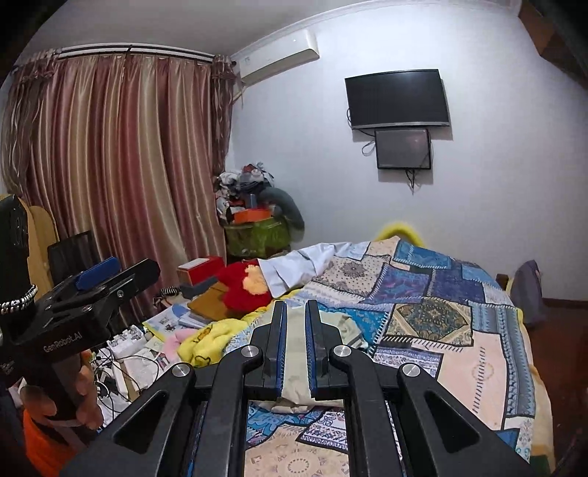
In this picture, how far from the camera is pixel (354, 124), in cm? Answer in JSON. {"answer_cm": 149.9}
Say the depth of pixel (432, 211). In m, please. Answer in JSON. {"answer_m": 1.435}
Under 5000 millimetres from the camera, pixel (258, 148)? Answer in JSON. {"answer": true}
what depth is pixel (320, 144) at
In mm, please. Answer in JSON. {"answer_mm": 1775}
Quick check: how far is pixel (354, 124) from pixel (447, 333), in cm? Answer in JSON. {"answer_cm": 156.5}
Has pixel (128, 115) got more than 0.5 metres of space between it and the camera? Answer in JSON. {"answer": true}
